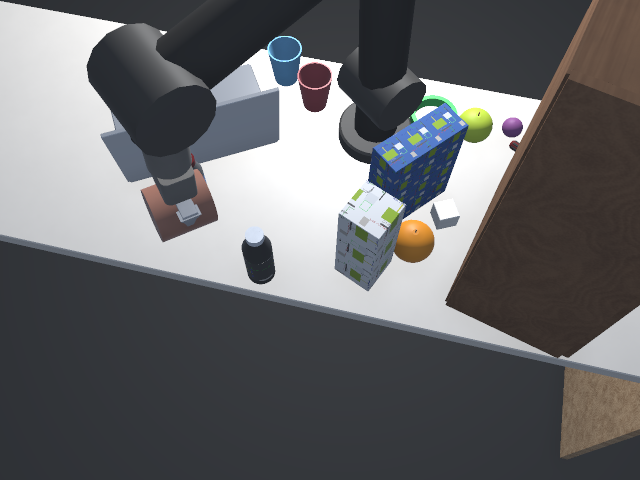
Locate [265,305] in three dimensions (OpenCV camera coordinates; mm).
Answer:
(-163, 196, 1848)

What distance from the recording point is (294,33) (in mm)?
2332

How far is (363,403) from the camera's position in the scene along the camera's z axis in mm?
1721

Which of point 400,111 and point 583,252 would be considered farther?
point 400,111

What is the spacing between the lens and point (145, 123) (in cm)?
69.5

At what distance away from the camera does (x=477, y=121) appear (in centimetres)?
117.9

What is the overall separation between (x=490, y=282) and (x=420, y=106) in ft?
1.549

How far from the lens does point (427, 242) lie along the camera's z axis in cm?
106.2

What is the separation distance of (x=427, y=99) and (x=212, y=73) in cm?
62.9

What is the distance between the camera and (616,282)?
0.777m

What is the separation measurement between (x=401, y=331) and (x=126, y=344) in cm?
80.3

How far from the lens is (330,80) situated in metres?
1.193

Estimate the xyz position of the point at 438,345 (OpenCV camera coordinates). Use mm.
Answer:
(345, 307, 1797)

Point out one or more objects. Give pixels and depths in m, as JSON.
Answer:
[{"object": "bottle", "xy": [258, 256], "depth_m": 0.996}, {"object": "cup", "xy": [314, 79], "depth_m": 1.247}]

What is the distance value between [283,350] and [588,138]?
1309mm

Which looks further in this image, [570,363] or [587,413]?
[587,413]

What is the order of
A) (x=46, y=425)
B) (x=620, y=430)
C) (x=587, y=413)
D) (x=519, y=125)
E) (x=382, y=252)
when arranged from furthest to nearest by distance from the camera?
(x=46, y=425)
(x=587, y=413)
(x=620, y=430)
(x=519, y=125)
(x=382, y=252)

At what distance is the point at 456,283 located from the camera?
3.298 feet
